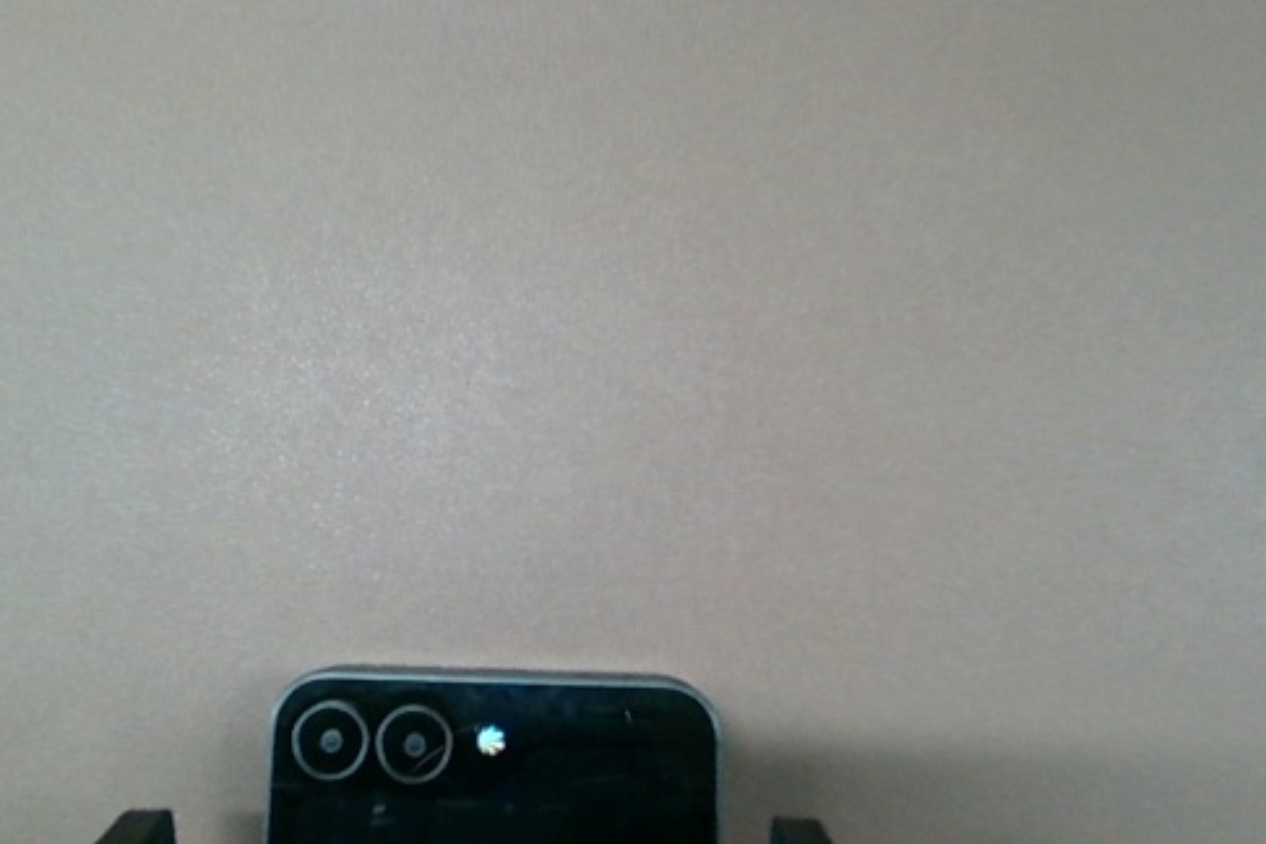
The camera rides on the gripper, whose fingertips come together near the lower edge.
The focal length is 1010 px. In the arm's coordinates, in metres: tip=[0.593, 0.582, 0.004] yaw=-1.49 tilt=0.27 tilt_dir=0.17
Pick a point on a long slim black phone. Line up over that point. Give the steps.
Long slim black phone: pixel (493, 837)
Going straight down, the gripper lands at: (482, 842)
Offset right in the image ~ 0.002 m
Offset up in the image ~ 0.001 m
Image right, in the arm's axes = (cos(yaw), sin(yaw)) = (cos(-1.49), sin(-1.49)) = (0.081, -0.997)
Image up, in the arm's axes = (-sin(yaw), cos(yaw)) = (0.997, 0.081)
Move = offset right * image right + offset up * image up = 0.002 * (0.081, -0.997) + 0.001 * (0.997, 0.081) = (0.001, -0.002) m
Target = tip + move = (0.593, 0.582) + (0.001, -0.002) = (0.594, 0.580) m
Distance to move = sqrt(0.001**2 + (-0.002)**2) = 0.002 m
Lined up before the move (within 0.02 m)? 0.002 < 0.02, so yes
